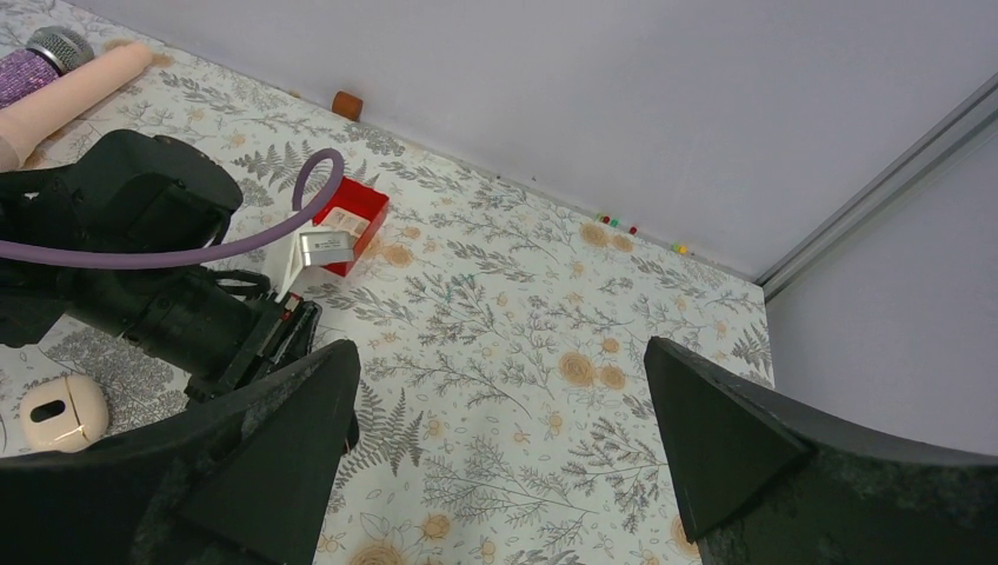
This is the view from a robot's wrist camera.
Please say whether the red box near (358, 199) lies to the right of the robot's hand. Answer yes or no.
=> no
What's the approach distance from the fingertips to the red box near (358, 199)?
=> It's 0.344 meters.
